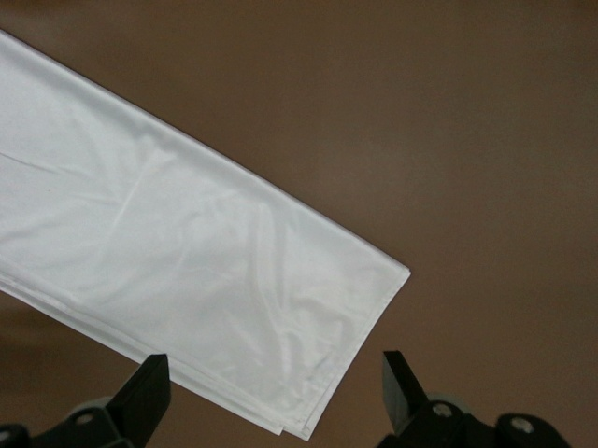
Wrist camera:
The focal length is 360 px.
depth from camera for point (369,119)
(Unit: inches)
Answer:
23.0in
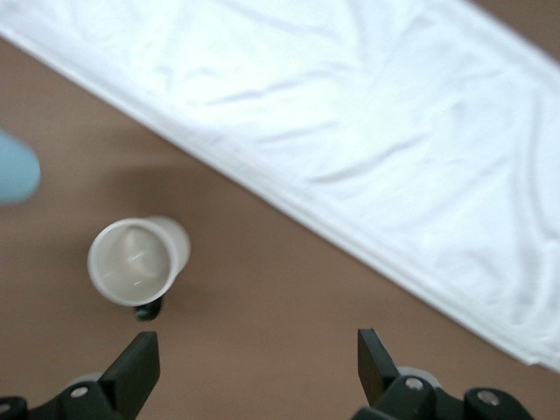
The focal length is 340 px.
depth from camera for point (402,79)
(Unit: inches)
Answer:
17.2in
